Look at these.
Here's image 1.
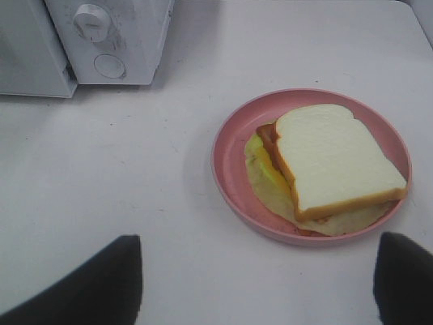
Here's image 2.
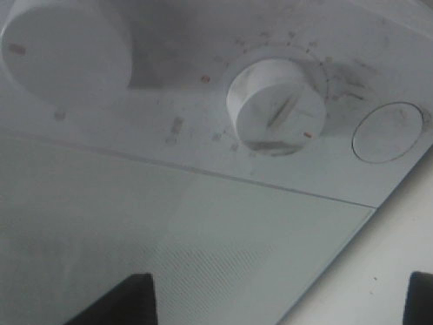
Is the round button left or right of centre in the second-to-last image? left
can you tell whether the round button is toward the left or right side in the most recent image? right
